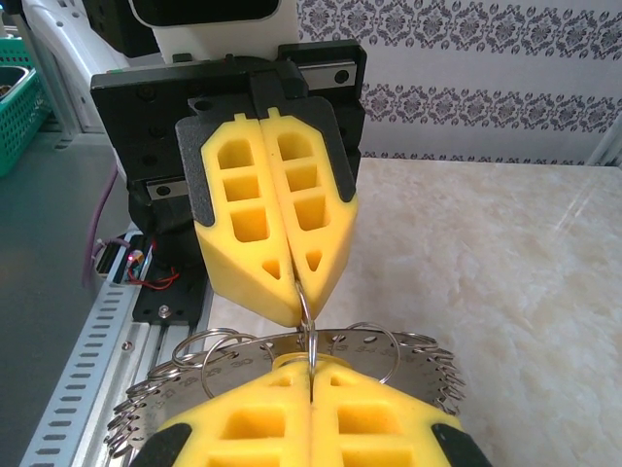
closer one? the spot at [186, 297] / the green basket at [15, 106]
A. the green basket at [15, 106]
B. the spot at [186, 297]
B
